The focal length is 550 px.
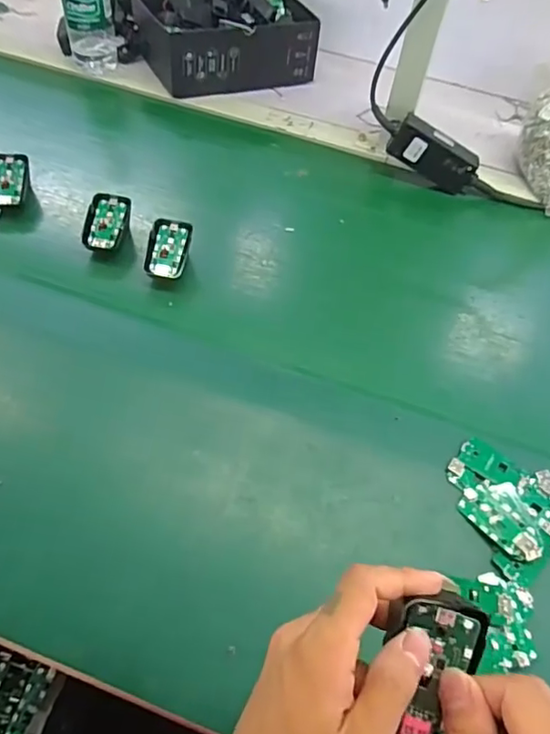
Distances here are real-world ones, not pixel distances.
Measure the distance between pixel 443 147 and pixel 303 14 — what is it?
0.40m

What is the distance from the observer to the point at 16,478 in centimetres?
45.6

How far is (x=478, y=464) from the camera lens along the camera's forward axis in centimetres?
49.0

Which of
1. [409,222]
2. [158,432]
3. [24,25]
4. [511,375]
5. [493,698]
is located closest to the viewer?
[493,698]

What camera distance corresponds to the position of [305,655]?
0.24 m

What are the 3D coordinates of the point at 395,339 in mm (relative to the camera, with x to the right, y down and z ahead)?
(128, -29, 582)

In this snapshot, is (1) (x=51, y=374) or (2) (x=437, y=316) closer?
(1) (x=51, y=374)

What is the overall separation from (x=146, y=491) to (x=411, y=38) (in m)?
0.61

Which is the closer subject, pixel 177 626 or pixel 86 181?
pixel 177 626

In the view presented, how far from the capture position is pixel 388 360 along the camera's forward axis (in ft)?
1.86

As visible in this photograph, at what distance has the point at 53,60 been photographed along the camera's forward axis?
0.86 metres

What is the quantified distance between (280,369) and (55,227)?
333mm

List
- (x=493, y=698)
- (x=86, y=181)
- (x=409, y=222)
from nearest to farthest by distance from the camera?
(x=493, y=698) → (x=86, y=181) → (x=409, y=222)

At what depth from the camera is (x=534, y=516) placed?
1.518ft

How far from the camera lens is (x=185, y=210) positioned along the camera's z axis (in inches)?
26.73

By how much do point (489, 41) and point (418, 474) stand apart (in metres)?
0.82

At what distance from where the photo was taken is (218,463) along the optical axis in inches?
18.69

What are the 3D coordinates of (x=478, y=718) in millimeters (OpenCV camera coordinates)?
(90, 156, 243)

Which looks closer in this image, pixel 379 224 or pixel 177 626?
pixel 177 626

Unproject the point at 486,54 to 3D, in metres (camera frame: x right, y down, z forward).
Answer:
(0.359, -0.530, 0.928)

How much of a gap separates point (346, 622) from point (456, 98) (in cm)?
91.1

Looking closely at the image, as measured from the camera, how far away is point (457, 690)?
253 millimetres

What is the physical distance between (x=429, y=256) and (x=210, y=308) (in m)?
0.33
